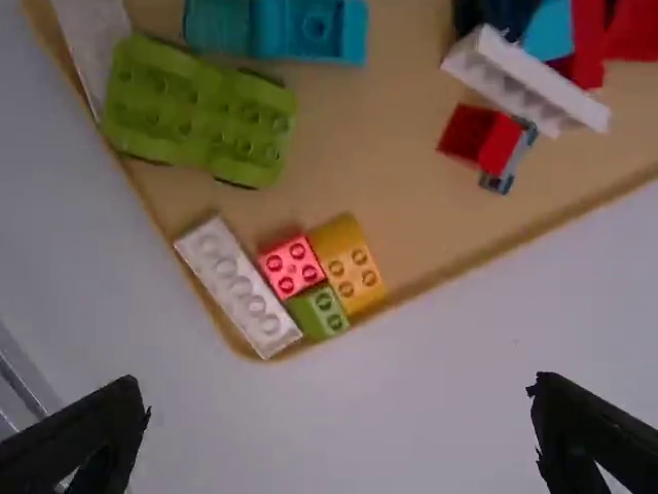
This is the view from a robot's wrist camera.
Vertical direction in the photo, the green block located at (181, 110) to the white block located at (211, 251): down.
the on-screen vertical direction for getting the red block located at (291, 267) to the green block located at (181, 110) is up
In image coordinates, the gripper lies on the following side of the green block located at (181, 110): right.
To avoid the red block located at (291, 267), the gripper should sidestep right.
Looking at the gripper, you'd find the white block located at (211, 251) off to the left in this shot.
